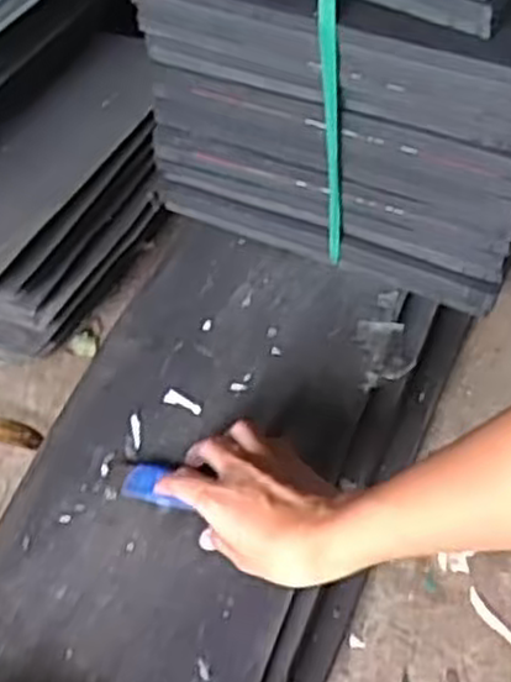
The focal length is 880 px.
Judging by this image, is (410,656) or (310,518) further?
(410,656)

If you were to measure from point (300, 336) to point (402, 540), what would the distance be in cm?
25.5

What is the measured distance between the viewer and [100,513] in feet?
1.961

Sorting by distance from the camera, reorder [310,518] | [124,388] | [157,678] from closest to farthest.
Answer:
[310,518]
[157,678]
[124,388]

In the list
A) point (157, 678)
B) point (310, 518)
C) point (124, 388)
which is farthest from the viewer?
point (124, 388)

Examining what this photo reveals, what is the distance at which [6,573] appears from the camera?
22.86 inches

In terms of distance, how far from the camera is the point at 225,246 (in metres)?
0.733

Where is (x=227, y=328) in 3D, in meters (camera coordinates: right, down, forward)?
(-0.020, -0.011, 0.679)

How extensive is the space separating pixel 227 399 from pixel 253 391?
19mm

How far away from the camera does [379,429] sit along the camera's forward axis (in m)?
0.632

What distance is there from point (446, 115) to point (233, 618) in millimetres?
331

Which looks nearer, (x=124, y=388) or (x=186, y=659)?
(x=186, y=659)

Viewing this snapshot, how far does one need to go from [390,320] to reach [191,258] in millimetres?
175

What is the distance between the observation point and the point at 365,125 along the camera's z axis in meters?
0.579

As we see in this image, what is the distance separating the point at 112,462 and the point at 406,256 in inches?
9.99

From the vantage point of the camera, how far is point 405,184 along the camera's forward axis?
0.601m

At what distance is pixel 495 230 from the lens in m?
0.592

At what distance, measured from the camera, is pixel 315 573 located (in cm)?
47.8

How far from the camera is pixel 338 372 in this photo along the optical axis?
642mm

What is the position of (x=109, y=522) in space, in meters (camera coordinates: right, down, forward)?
(-0.090, 0.112, 0.594)

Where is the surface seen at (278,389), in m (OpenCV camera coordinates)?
(0.018, 0.033, 0.639)

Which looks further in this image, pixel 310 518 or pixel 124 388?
pixel 124 388

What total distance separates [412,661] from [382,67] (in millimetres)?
378
